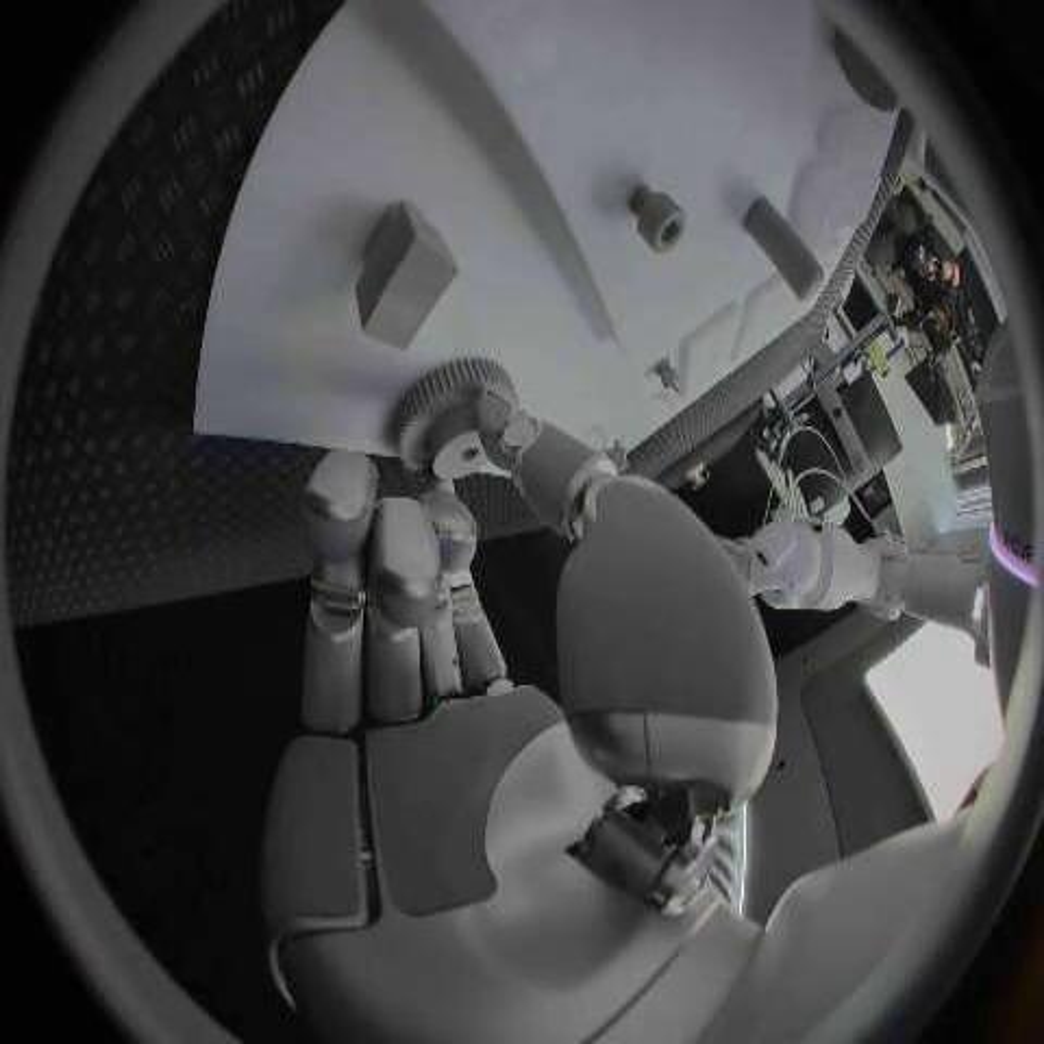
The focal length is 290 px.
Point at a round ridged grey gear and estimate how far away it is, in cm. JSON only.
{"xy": [457, 381], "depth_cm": 10.6}
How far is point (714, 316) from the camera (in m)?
0.16
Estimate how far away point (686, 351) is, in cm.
17.9
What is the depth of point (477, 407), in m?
0.11
